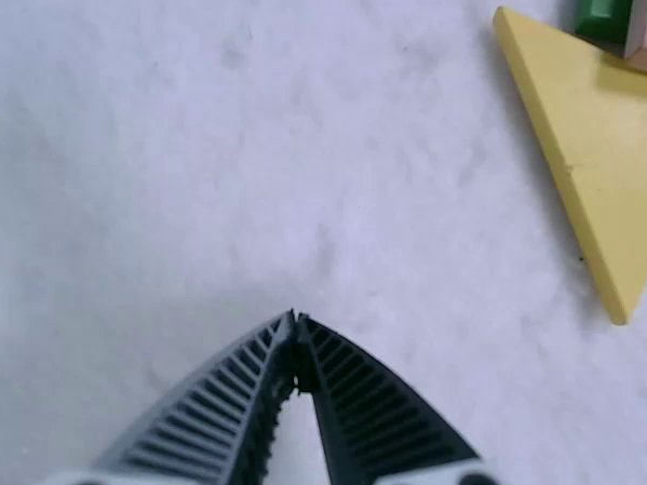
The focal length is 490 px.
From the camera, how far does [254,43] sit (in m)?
0.15

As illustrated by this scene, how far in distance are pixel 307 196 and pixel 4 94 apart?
99 millimetres

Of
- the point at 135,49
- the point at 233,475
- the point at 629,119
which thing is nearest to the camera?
the point at 233,475

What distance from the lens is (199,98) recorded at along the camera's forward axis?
0.14 m

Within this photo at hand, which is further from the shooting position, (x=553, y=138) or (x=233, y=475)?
(x=553, y=138)

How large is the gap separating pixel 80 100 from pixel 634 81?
15.5 cm

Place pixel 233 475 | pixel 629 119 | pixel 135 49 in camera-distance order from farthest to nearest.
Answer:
pixel 135 49, pixel 629 119, pixel 233 475

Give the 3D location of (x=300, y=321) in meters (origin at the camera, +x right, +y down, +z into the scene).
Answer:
(-0.006, 0.019, 0.120)

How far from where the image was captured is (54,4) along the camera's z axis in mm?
152

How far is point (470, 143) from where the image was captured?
13.7 cm

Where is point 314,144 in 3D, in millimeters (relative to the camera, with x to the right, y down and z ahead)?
(-2, -28, 140)

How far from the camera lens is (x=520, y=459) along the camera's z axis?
0.412 feet

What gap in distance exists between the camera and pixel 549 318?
0.425 feet

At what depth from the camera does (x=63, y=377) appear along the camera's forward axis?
0.449 feet

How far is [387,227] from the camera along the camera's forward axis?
0.445 ft

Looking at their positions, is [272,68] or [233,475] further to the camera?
[272,68]

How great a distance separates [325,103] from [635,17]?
3.28 inches

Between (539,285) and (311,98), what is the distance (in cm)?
8.2

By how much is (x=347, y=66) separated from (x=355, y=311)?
0.233ft

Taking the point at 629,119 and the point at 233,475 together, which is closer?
the point at 233,475

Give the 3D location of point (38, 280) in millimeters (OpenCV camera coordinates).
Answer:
(-82, 11, 141)

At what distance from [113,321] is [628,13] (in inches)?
6.38

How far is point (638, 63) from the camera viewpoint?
123 millimetres
